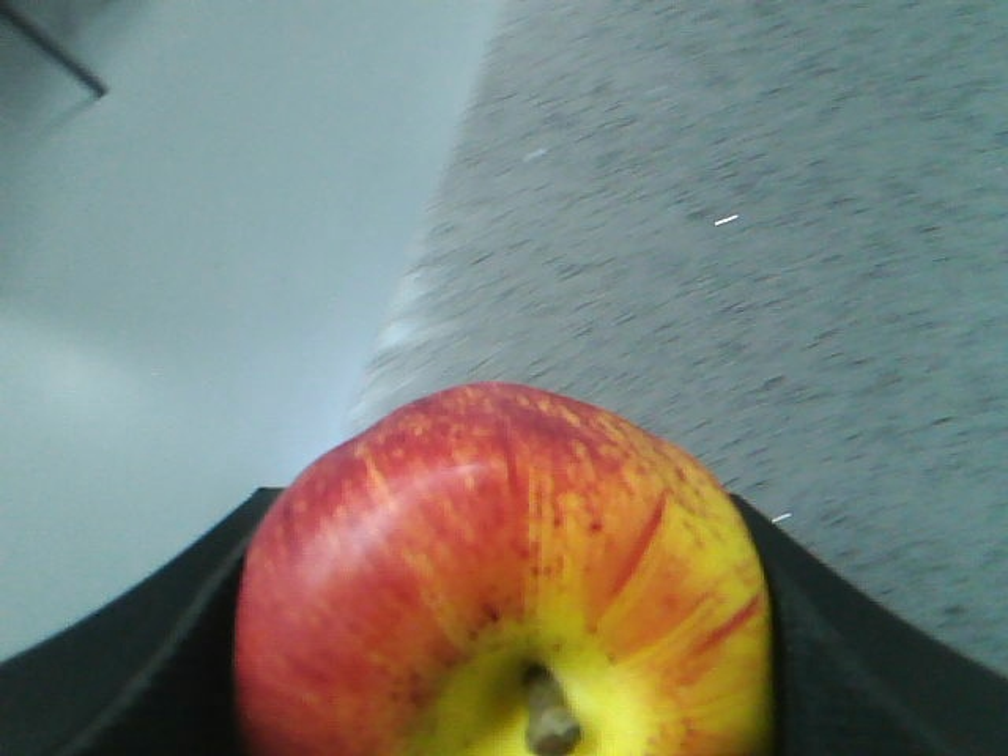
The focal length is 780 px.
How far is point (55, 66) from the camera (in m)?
1.45
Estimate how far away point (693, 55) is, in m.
0.32
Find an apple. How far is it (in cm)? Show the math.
Position in the image: (506, 574)
Endpoints: (243, 569), (761, 569)
Size in pixels = 761 - 243 = 518 px
Physical size ≈ 5.7 cm
Distance from the camera = focal length * physical size / size in pixels = 780 * 5.7 / 518 = 8.6 cm
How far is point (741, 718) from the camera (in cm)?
8.2
